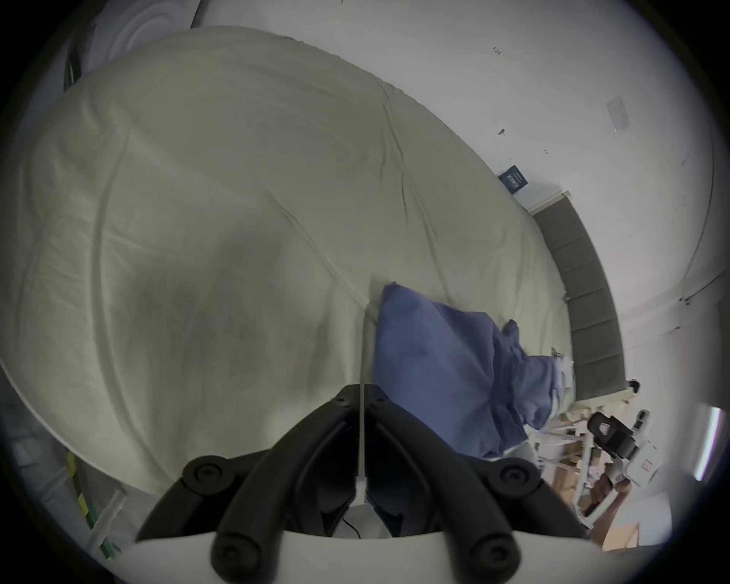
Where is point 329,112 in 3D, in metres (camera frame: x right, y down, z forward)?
(-0.050, -0.252, 0.231)

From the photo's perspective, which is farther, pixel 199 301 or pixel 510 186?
pixel 510 186

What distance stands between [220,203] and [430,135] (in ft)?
1.65

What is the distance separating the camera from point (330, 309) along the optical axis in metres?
0.15

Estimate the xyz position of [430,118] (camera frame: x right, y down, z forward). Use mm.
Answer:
(212, -562, 528)

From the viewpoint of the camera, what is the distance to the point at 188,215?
110mm

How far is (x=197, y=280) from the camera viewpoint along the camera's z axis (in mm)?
107

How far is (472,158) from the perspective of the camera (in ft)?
2.00

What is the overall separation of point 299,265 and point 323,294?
27 mm

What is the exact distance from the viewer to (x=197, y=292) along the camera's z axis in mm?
106

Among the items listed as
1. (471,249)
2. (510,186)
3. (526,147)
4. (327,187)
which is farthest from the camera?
(510,186)

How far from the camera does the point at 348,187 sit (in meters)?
0.20

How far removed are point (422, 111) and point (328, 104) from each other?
1.530 feet

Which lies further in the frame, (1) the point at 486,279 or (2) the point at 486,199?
(2) the point at 486,199

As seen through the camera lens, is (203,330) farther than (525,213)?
No

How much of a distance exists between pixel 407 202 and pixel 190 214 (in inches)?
9.00

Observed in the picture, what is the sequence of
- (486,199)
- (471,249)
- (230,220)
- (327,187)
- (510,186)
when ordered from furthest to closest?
(510,186) > (486,199) > (471,249) > (327,187) > (230,220)

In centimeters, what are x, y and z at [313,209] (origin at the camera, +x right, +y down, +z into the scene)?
(-4.3, -7.0, 17.0)

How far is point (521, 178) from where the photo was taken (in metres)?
0.95

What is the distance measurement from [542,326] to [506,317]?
341mm

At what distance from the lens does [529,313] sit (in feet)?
1.47

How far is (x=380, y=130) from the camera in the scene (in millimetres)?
284

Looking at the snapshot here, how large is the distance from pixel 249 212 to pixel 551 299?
1009mm
